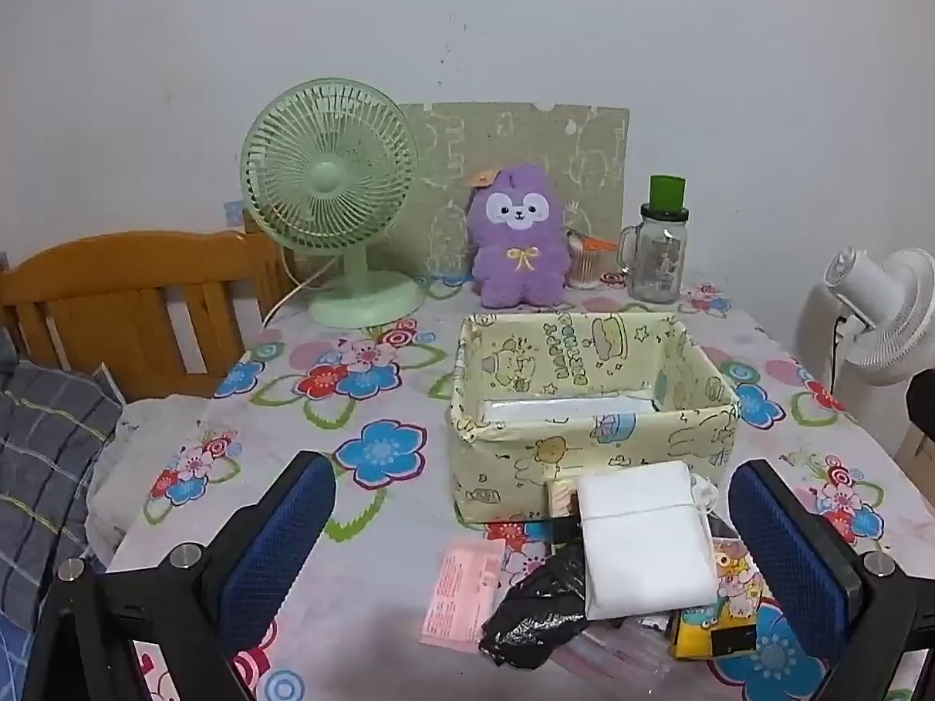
Which way, right or left, should the view swing so the shot moves off the purple plush and onto the green desk fan?
A) right
B) left
B
If the picture were rotated 90 degrees to the left, would the purple plush sit below or above the green desk fan?
A) above
B) below
A
If rows were numbered upward starting from the bottom edge, which of the purple plush or the pink packet at (x=462, y=601) would be in a lower-numbered row?
A) the pink packet
B) the purple plush
A
